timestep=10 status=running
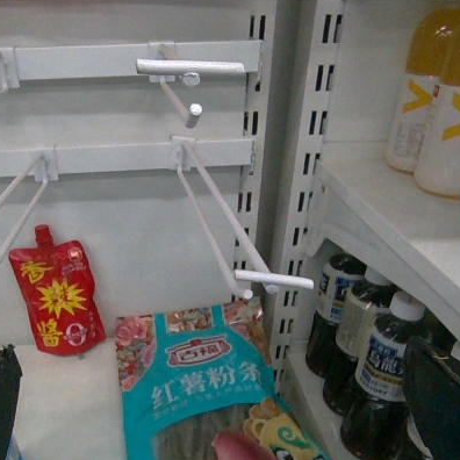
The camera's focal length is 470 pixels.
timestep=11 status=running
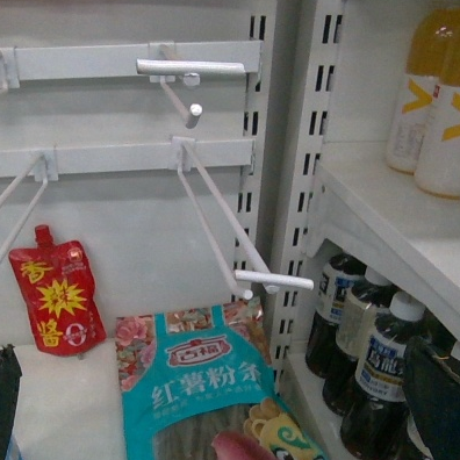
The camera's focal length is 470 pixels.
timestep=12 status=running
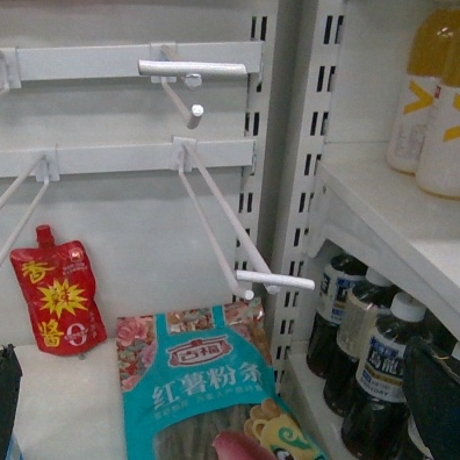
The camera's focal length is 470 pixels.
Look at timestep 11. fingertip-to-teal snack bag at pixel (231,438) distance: 0.374 meters
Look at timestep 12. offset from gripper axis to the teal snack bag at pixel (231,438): Right: 0.054 meters and down: 0.295 meters
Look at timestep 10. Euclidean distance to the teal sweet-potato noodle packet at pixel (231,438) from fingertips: 0.374 meters
